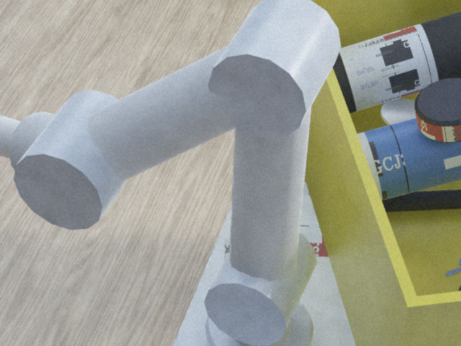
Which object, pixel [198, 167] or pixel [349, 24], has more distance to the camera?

pixel [198, 167]

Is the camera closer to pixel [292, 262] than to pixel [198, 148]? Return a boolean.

true

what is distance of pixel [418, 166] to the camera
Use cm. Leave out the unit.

146

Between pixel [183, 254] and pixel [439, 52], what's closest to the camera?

pixel [439, 52]

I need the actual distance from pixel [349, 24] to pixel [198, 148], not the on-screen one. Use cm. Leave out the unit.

112

